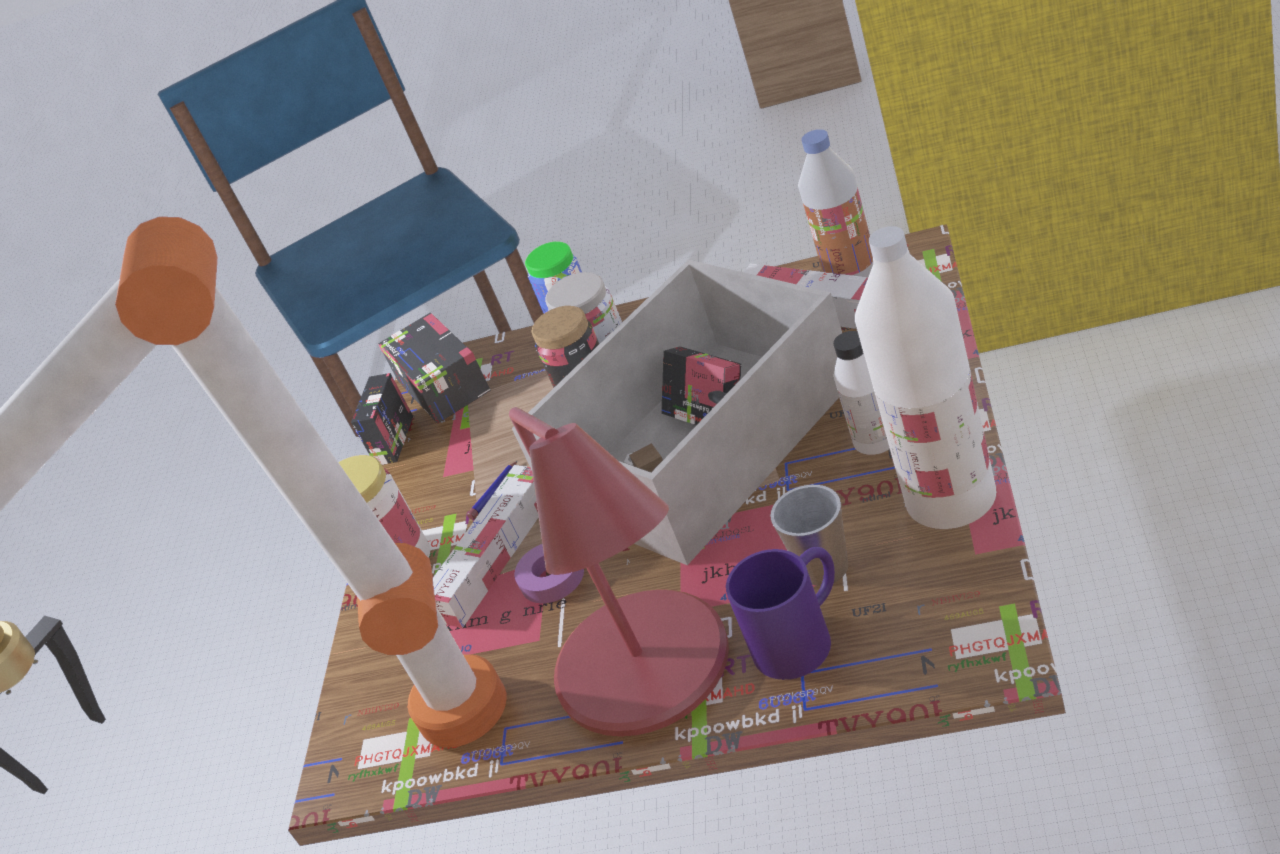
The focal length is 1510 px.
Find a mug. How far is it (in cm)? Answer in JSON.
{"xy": [788, 625], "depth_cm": 131.8}
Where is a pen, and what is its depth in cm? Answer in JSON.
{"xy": [489, 493], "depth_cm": 167.9}
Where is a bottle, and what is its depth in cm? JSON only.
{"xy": [858, 395], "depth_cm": 149.9}
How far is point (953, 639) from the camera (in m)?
1.338
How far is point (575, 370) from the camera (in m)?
1.610
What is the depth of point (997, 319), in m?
2.780
